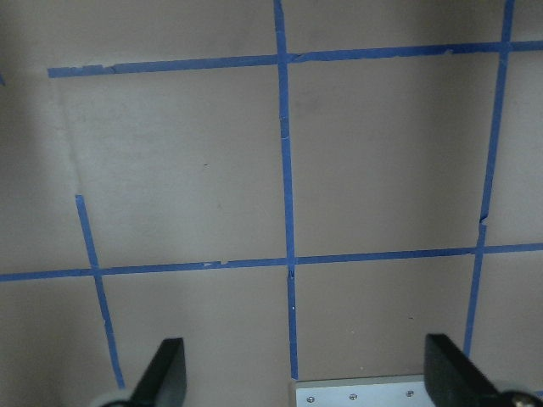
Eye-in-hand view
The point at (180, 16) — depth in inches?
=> 15.7
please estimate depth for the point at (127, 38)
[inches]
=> 15.9
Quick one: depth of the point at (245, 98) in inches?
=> 16.8
